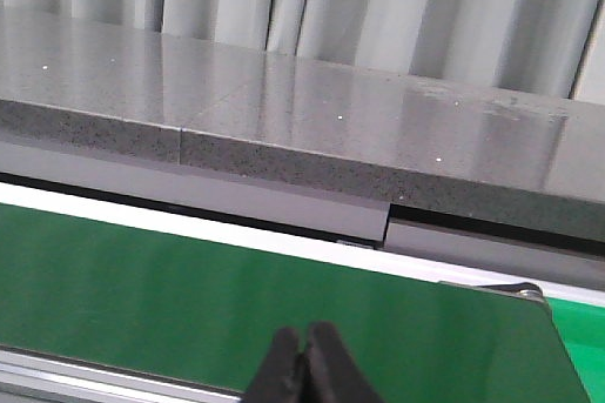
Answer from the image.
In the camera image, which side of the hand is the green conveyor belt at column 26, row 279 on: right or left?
left
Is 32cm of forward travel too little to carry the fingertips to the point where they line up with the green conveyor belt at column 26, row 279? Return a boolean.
false
